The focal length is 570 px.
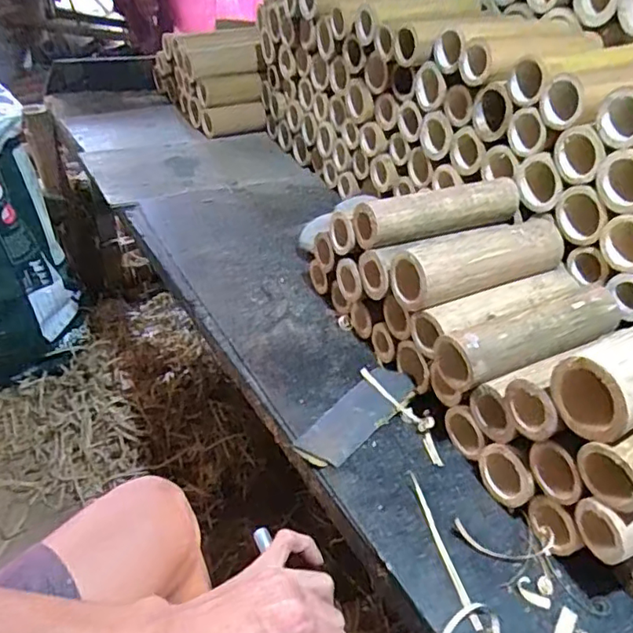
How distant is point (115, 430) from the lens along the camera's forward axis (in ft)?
3.602

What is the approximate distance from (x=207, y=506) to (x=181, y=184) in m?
0.606

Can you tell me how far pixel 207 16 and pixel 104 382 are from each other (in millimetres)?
1445

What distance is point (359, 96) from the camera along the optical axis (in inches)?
32.23

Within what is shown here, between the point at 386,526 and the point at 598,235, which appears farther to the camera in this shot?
the point at 598,235

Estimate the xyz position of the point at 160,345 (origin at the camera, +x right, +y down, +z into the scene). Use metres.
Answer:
(-0.303, 0.056, 1.100)

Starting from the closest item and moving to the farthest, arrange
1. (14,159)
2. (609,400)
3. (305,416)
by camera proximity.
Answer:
1. (609,400)
2. (305,416)
3. (14,159)

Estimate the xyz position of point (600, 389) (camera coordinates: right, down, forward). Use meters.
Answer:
(0.184, 0.048, 0.367)

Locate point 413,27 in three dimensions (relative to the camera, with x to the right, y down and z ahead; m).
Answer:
(0.115, -0.341, 0.669)

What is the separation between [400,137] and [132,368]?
25.54 inches

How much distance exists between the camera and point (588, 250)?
565 millimetres

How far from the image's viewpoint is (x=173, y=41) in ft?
3.709

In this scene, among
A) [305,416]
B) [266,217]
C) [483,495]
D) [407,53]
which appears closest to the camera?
[483,495]

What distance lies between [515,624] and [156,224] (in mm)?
677

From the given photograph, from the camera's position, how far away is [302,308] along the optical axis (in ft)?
2.225

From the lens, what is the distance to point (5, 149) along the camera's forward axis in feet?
3.354

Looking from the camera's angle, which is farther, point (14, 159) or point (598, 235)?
point (14, 159)

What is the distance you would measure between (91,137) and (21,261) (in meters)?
0.279

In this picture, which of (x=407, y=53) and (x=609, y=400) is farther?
(x=407, y=53)

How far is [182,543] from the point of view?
0.544 m

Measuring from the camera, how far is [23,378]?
1.258 metres

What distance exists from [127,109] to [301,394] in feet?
3.051

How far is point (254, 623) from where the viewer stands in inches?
14.22
